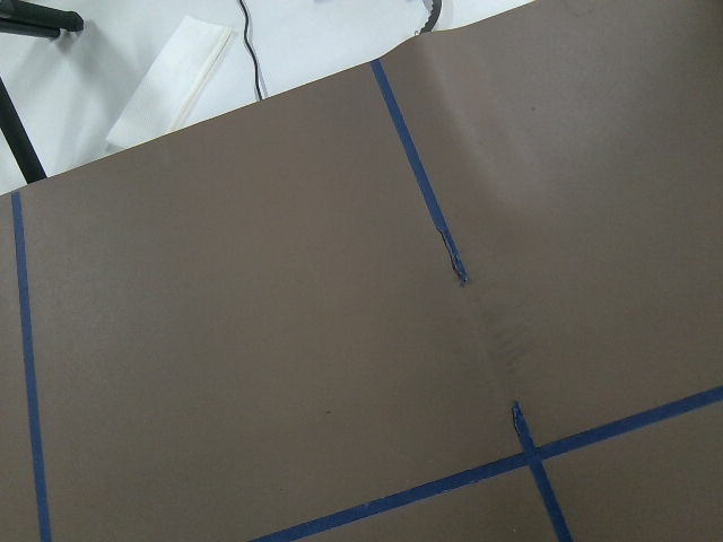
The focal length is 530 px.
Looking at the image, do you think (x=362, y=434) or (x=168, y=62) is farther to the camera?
(x=168, y=62)

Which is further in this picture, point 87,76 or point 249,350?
point 87,76

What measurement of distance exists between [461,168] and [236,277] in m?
0.231

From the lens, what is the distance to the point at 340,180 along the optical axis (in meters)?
0.502

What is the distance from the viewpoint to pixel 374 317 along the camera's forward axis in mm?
457

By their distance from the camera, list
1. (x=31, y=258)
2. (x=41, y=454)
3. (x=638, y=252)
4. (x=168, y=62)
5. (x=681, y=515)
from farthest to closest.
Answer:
(x=168, y=62)
(x=31, y=258)
(x=41, y=454)
(x=638, y=252)
(x=681, y=515)

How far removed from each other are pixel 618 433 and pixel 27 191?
608 millimetres

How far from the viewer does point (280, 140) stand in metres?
0.526

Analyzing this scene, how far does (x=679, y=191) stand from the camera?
1.472 feet

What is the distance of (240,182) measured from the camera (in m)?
0.519

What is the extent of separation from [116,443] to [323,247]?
9.84 inches

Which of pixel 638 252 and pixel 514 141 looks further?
pixel 514 141

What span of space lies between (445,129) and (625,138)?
0.160m

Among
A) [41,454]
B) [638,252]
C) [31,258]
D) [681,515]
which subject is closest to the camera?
[681,515]

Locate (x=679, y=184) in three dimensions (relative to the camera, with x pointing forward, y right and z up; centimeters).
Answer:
(45.0, 27.3, 7.7)

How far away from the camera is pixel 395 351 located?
1.462 feet

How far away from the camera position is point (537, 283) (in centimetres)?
44.4

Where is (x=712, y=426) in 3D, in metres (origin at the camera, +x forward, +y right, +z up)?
(0.392, 0.262, -0.114)

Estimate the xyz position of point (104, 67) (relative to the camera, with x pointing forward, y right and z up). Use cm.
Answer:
(73.3, -36.0, 29.0)

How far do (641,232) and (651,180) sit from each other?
0.050 m

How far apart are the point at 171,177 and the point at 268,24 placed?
0.985ft

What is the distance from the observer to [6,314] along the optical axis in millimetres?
514

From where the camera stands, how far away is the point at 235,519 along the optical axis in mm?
425
